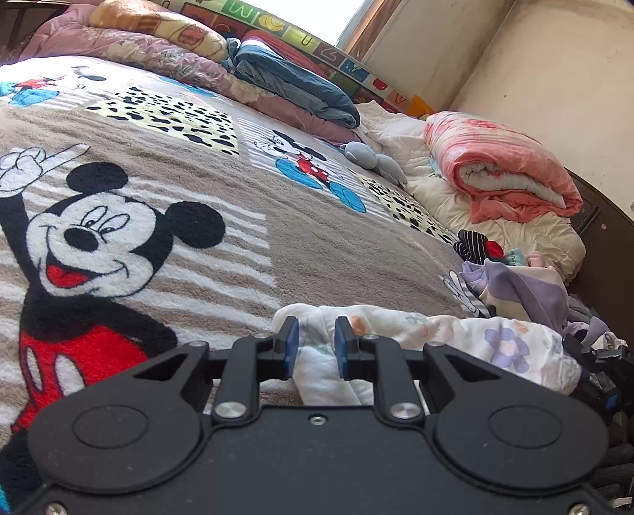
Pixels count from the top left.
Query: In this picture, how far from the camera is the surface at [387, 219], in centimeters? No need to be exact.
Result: About 57 cm
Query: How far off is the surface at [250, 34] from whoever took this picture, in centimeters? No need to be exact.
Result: About 103 cm
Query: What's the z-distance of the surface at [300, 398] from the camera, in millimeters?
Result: About 147 mm
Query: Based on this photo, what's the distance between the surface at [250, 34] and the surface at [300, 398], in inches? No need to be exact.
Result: About 56 in
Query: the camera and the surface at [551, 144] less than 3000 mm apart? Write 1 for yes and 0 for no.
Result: 1
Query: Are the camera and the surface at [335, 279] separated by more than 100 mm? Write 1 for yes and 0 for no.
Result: 1
